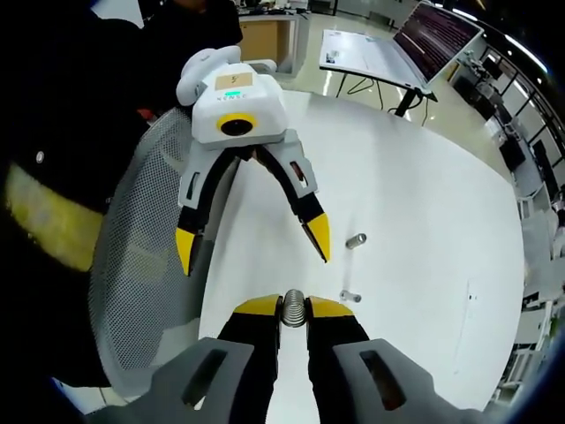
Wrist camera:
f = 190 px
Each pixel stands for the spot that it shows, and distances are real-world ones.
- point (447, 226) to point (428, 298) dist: 6.7 inches
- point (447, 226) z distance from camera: 12.5 inches
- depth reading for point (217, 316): 10.1 inches
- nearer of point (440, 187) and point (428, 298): point (428, 298)
